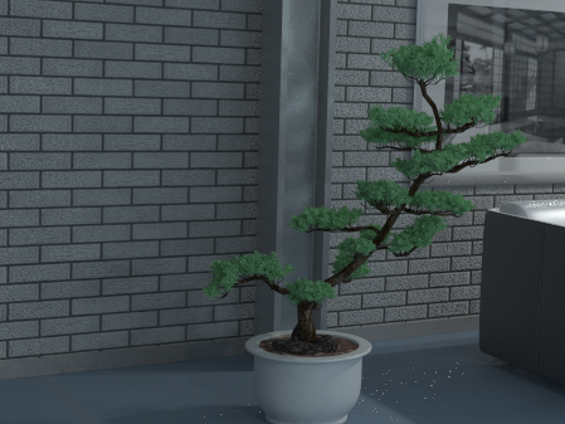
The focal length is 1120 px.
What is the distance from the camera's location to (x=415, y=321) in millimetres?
5196

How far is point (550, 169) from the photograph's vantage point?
5396 mm

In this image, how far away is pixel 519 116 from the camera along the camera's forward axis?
17.3ft

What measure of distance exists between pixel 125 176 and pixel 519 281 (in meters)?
1.63

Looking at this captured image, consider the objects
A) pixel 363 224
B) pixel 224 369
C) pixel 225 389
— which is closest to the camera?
pixel 225 389

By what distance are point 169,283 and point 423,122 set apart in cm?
150

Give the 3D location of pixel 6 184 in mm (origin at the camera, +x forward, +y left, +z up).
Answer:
(4357, 1026, 106)

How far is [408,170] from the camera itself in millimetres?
3646

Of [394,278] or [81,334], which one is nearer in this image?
[81,334]

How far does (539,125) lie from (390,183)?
196 centimetres

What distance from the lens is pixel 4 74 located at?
14.1 feet

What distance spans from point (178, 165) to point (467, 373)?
146cm

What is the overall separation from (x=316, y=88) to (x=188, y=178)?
0.64 meters

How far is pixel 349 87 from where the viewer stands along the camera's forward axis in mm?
4899

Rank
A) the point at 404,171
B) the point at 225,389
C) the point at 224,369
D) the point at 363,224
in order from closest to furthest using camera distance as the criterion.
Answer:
the point at 404,171 < the point at 225,389 < the point at 224,369 < the point at 363,224

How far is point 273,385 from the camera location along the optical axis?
380 centimetres

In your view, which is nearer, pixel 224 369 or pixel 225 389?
pixel 225 389

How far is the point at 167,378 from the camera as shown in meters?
4.47

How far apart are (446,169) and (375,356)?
138 cm

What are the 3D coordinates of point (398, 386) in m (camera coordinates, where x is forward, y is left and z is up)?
(4.36, -0.45, -0.68)

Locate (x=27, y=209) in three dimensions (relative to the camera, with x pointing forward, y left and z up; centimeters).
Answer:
(440, 96, 1)

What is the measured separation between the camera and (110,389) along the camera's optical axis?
4.31 m
